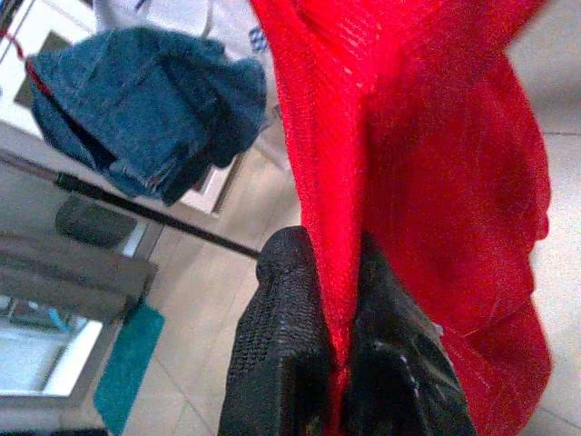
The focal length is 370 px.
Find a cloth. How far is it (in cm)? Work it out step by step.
Location: (150, 106)
Endpoints: (123, 191), (159, 30)
Size in pixels = √((159 - 123)² + (191 - 30)²) = 165 px
True size ≈ 28.4 cm
Distance from the camera = focal length · true size / size in pixels = 370 · 28.4 / 165 = 63.7 cm
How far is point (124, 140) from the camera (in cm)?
60.0
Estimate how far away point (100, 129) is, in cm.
58.6
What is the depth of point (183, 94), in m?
0.614
